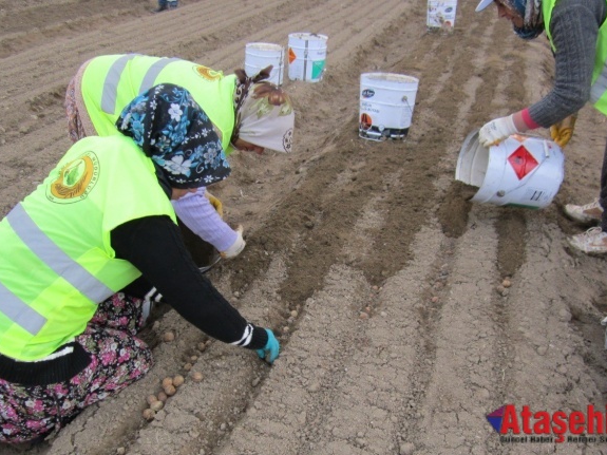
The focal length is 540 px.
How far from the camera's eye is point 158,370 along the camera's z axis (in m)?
2.25

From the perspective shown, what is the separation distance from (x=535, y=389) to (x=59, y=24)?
8027mm

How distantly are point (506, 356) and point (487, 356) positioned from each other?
8cm

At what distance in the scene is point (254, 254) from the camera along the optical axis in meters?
2.97

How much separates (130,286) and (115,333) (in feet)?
0.81

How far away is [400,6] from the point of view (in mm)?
10173

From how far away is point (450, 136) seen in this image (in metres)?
4.55

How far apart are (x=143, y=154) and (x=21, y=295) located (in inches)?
23.1

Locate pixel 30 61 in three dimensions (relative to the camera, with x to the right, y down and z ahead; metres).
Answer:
(-3.15, -1.91, 6.17)

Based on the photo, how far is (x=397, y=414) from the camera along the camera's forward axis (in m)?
2.09

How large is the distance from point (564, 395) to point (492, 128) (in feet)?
4.65

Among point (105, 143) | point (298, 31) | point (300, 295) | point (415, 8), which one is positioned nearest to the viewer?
point (105, 143)

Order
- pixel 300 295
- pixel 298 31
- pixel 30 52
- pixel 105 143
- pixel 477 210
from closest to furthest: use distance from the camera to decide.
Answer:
pixel 105 143, pixel 300 295, pixel 477 210, pixel 30 52, pixel 298 31

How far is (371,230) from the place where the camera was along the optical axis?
325 centimetres

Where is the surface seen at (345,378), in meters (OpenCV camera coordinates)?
(0.17, 0.62, 2.24)

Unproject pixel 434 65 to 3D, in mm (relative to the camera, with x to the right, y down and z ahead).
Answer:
(1566, -1935, 6573)

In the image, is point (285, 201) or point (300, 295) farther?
point (285, 201)

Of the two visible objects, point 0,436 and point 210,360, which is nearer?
point 0,436

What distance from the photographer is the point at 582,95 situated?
2545mm

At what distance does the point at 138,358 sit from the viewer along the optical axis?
2.18 meters

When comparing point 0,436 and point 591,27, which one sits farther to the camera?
point 591,27

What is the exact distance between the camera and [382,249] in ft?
10.1

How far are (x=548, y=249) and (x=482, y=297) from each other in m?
0.62
